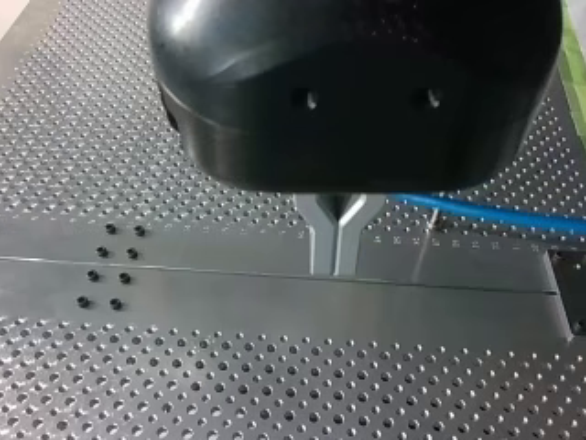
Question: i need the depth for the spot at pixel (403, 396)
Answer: ~461 millimeters

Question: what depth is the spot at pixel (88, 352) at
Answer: ~483 millimeters

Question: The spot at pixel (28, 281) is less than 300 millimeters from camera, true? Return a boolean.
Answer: false

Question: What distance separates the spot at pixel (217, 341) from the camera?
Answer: ~492 millimeters

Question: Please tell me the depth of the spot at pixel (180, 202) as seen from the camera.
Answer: ~606 millimeters

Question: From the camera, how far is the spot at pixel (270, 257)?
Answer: ~558 millimeters

